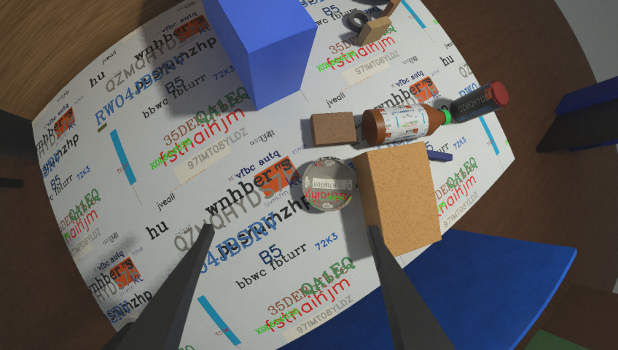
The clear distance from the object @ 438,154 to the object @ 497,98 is 8.2 cm.
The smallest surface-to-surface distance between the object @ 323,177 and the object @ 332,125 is 2.0 cm.
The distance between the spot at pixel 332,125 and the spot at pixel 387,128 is 8.9 cm.
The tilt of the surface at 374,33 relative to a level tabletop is 90 deg.
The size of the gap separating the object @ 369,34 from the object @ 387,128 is 14.2 cm.
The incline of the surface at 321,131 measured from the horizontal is 0 deg.
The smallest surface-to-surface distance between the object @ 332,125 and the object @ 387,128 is 2.1 cm.
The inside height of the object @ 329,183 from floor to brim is 2.6 cm.
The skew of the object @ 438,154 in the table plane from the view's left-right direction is 5 deg.
